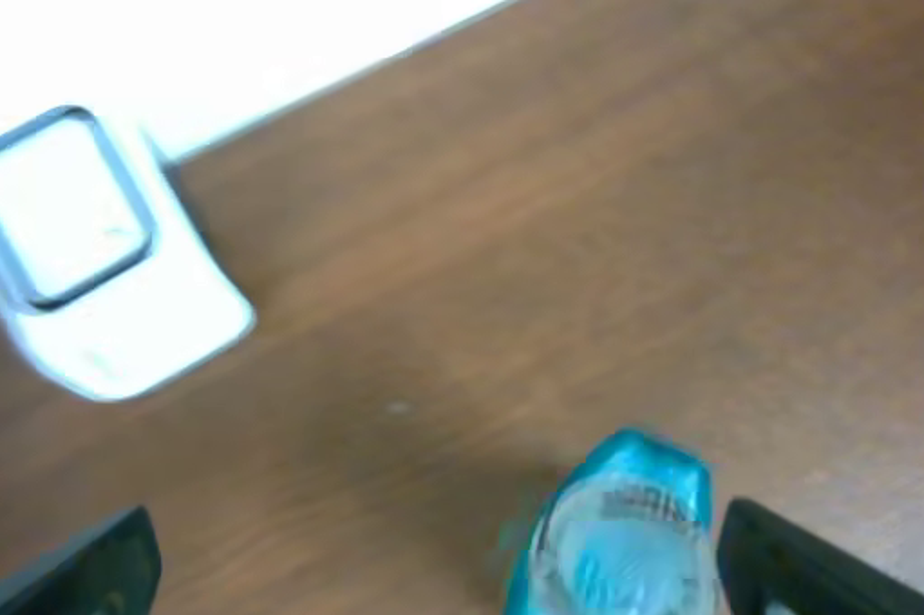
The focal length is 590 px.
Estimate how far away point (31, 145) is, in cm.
27.0
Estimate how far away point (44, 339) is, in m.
0.26
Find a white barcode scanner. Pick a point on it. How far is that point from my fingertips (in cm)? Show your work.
Where the fingertips would meet: at (436, 534), depth ≈ 9.5 cm
White barcode scanner: at (118, 301), depth ≈ 26.7 cm
Ahead = object depth - fingertip depth = 26.7 - 9.5 = 17.2 cm
Right of the fingertips ≈ -14.7 cm
Down from the fingertips ≈ -4.5 cm
Distance = sqrt(ahead^2 + right^2 + down^2) = sqrt(17.2^2 + (-14.7)^2 + (-4.5)^2) = 23.1 cm
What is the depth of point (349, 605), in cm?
26.8
